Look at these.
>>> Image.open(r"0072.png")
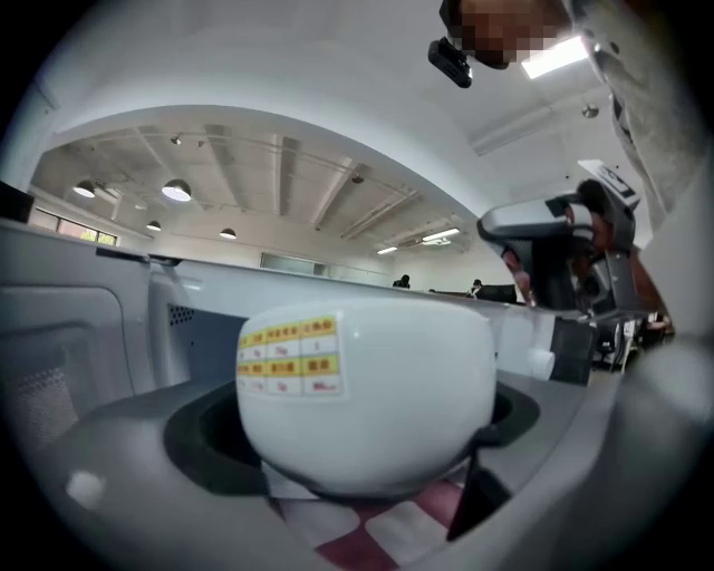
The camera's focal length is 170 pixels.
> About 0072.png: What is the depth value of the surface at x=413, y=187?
That's 1.57 m.
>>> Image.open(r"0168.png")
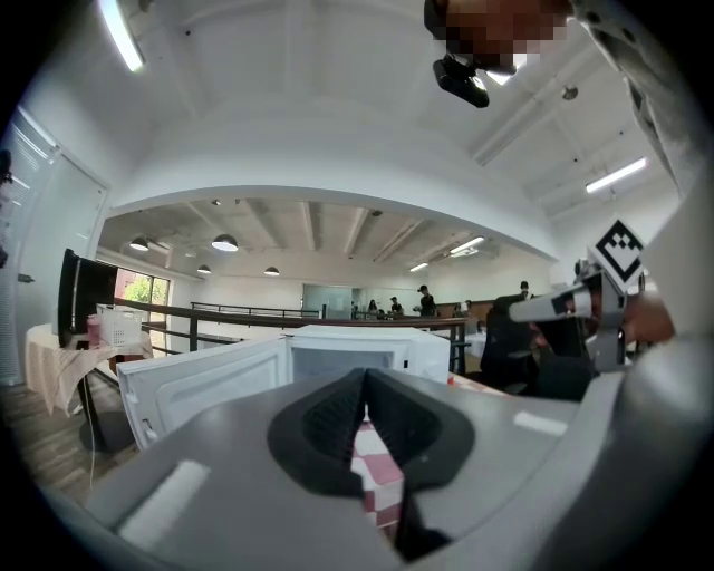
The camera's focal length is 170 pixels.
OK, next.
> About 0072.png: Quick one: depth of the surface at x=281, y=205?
Approximately 5.19 m.
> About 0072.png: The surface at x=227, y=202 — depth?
4.52 m.
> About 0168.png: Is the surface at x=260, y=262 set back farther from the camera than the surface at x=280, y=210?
yes
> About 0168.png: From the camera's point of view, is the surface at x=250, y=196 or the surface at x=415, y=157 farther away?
Farther: the surface at x=415, y=157
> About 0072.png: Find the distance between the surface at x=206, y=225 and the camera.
Around 4.72 m.
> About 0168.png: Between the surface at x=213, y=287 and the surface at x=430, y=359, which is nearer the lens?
The surface at x=430, y=359 sits closer.
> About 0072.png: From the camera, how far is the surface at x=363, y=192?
Roughly 4.12 m from the viewpoint.
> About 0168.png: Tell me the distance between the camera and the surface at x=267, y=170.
About 1.36 m.
